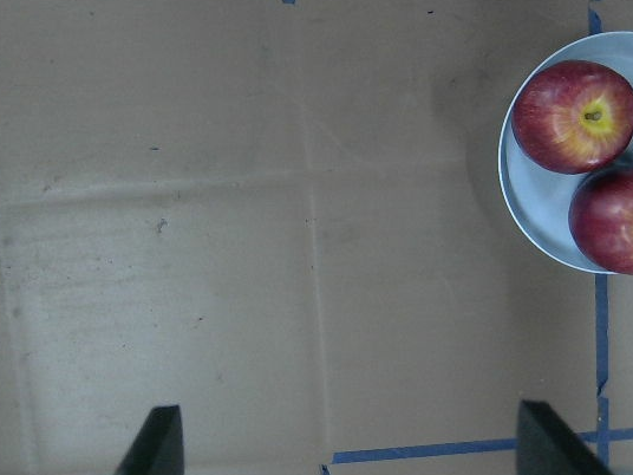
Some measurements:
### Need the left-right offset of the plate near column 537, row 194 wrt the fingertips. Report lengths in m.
0.166 to the right

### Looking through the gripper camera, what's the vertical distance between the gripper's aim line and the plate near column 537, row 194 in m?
0.053 up

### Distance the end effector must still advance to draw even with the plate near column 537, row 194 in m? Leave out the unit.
0.266

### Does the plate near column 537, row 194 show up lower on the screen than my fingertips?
no

